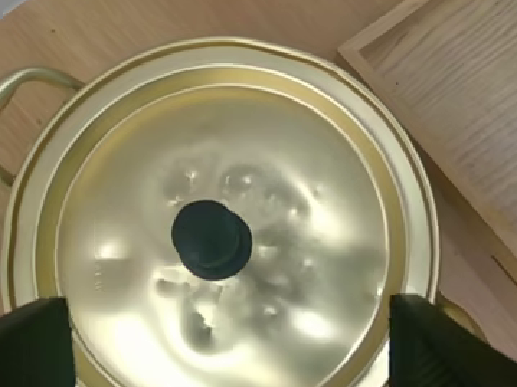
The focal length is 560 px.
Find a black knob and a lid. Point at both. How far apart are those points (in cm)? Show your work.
Black knob: pixel (210, 236), depth: about 19.0 cm
Lid: pixel (236, 274), depth: about 21.0 cm
Gap in the image plane: about 1.7 cm
Depth gap = 21.0 - 19.0 = 2.0 cm
Distance = sqrt(gap in the image plane^2 + depth gap^2) = sqrt(1.7^2 + 2.0^2) = 2.6 cm
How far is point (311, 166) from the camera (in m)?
0.224
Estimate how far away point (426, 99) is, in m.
0.296
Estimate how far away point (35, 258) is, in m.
0.218
